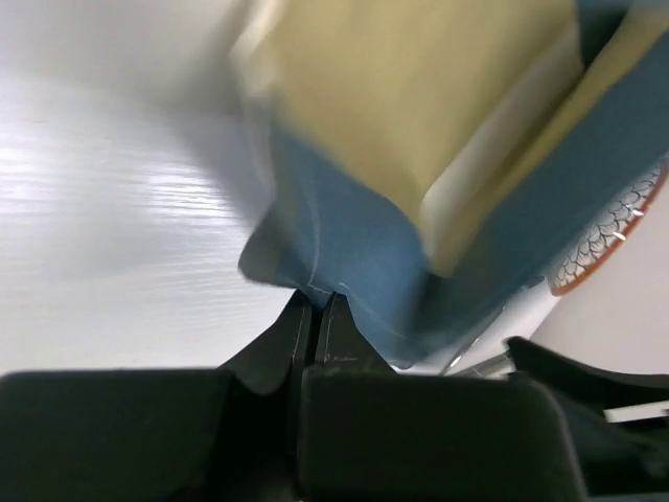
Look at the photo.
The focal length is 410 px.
Prompt: Looking from the camera, how much further away is the spot at pixel [640, 404] than the spot at pixel [328, 316] in cm? Format: JSON
Response: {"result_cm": 17.6}

Prompt: How far off is the spot at pixel [136, 361] from whoever took this picture in cm? Format: JSON
Response: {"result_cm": 22.7}

Prompt: Find the distance between the spot at pixel [307, 311] and the camera. In cm, please. Format: JSON
Response: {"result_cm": 12.1}

Prompt: which one closer to camera, the spot at pixel [281, 180] or the spot at pixel [386, 457]? Format: JSON
Response: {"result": "spot at pixel [386, 457]"}

Prompt: Estimate the distance from the camera to the spot at pixel [176, 123]. In cm, please. Format: JSON
Response: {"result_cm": 16.1}

Prompt: The spot at pixel [328, 316] from the spot at pixel [307, 311], distance in cm? Format: JSON
Response: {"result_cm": 0.8}

